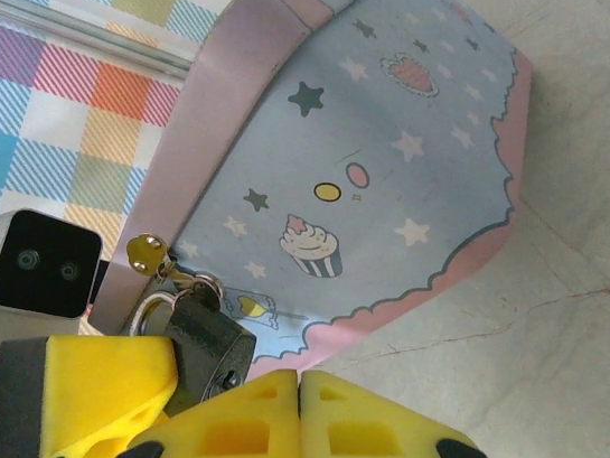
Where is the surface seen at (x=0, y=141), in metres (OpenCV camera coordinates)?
(-0.469, -0.135, 0.657)

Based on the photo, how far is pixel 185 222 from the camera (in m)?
0.128

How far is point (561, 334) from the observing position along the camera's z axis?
146mm

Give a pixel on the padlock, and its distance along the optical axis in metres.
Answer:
[203, 345], 0.124 metres

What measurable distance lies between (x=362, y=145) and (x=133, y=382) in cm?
8.9

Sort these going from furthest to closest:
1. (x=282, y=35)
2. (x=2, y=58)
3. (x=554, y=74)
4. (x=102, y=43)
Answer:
(x=102, y=43)
(x=2, y=58)
(x=554, y=74)
(x=282, y=35)

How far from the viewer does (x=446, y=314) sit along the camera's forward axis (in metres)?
0.189

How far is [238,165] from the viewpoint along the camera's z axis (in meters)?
0.115

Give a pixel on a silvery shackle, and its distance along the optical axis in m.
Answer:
(144, 309), 0.143 m

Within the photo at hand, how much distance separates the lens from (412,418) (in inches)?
2.78

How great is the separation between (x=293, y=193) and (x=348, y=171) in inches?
0.62

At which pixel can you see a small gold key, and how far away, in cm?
(143,252), 13.6 cm

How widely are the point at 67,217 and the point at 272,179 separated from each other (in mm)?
683

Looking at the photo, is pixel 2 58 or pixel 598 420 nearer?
pixel 598 420

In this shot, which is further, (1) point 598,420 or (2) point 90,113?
(2) point 90,113

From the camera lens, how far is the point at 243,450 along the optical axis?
0.074 meters

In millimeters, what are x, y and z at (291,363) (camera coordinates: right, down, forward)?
(-5, 47, 154)

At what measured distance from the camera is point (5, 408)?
0.129 m

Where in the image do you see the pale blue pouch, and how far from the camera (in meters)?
(386,148), 0.108 meters

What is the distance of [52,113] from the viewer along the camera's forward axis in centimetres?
70.1

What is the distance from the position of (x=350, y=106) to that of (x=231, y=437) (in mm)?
76
